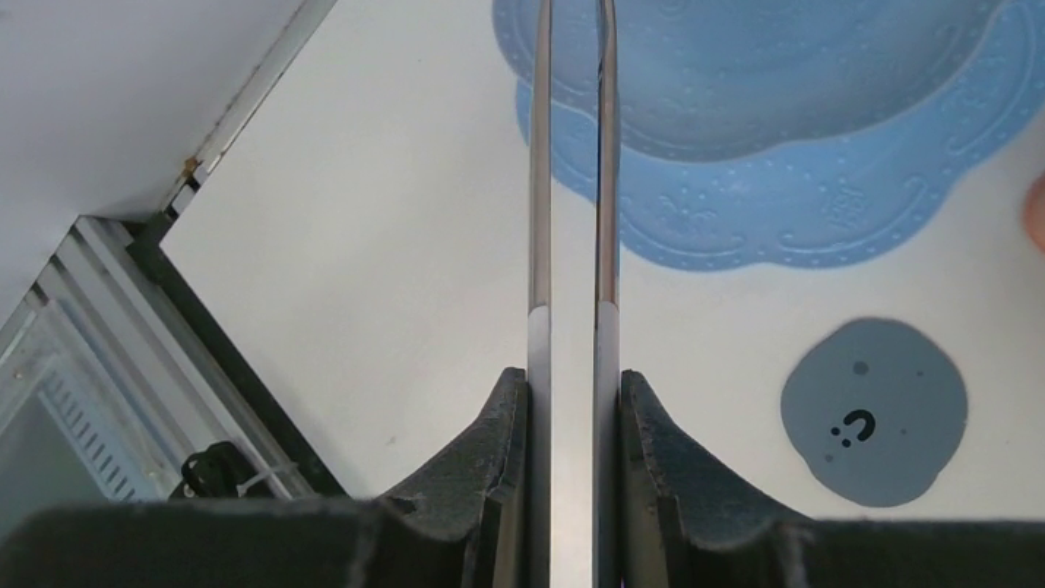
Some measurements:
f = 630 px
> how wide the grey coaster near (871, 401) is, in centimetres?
8.1 centimetres.
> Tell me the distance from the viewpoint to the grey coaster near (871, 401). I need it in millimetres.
307 millimetres.
